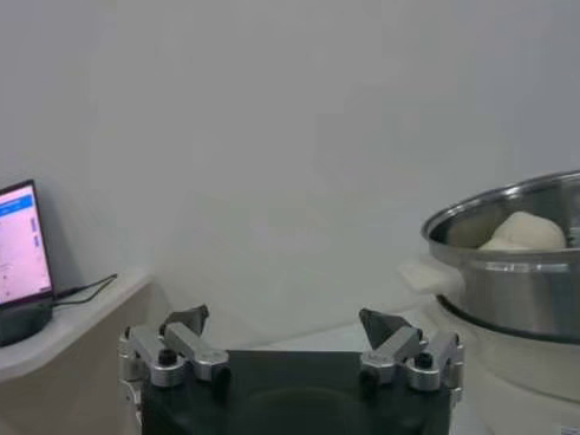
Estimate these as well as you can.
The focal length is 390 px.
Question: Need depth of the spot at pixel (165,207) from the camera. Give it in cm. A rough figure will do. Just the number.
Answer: 76

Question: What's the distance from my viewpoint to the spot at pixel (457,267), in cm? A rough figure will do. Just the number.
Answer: 35

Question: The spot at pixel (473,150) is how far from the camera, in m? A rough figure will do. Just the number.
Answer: 0.70

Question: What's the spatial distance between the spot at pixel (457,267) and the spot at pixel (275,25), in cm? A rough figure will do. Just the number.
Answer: 54

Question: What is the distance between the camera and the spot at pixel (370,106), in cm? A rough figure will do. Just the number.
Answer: 70

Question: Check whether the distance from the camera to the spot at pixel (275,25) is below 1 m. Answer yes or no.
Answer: yes

